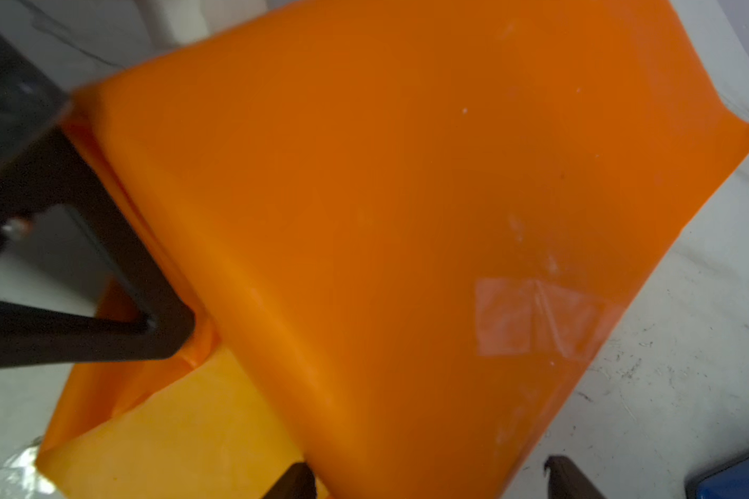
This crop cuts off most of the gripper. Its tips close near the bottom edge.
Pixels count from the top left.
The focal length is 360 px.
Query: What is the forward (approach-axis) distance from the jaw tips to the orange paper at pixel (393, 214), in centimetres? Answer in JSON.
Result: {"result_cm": 2.3}
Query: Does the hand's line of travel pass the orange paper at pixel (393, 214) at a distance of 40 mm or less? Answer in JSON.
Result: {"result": false}
